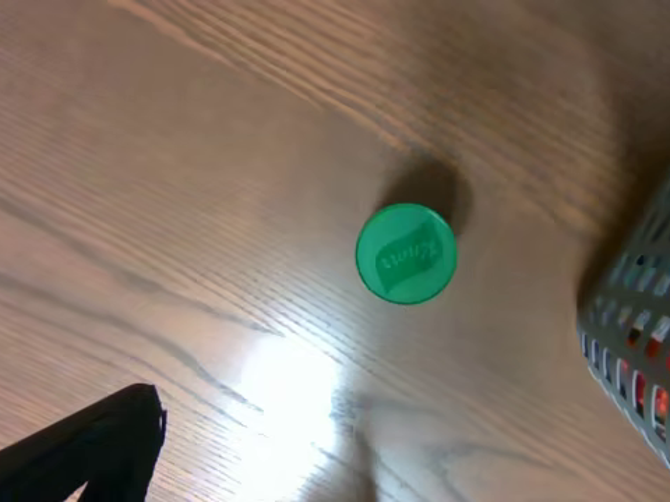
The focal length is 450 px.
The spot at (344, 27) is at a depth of 14 in.
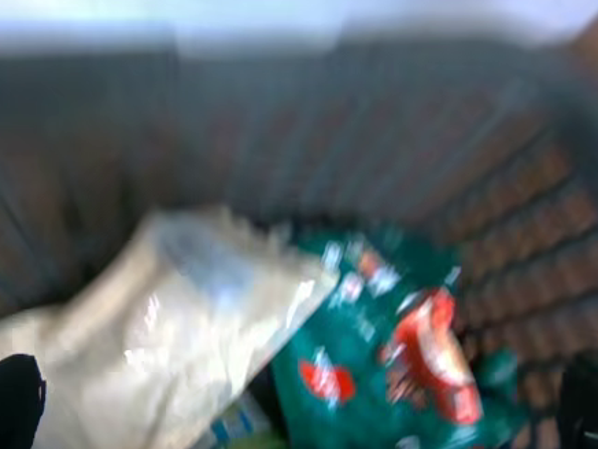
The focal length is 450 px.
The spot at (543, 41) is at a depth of 11 in.
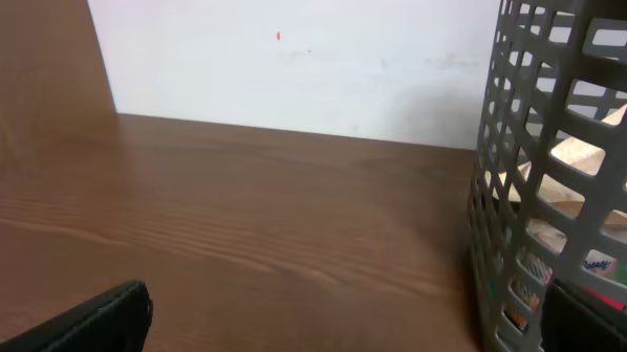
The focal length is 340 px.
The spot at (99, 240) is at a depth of 14 in.
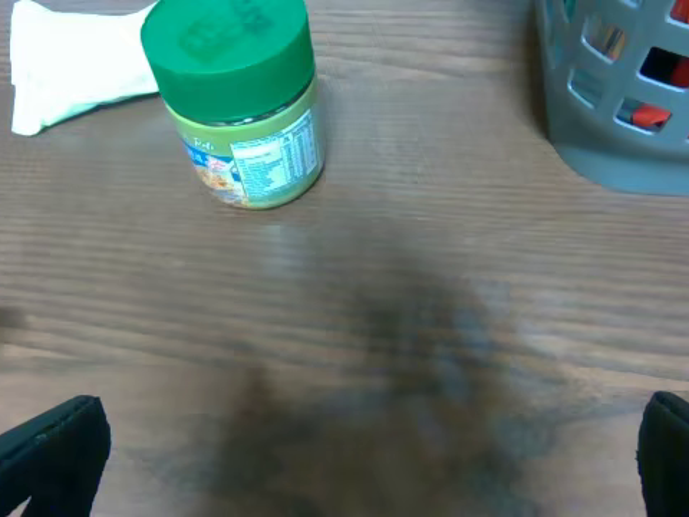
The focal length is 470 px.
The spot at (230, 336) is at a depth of 8 in.
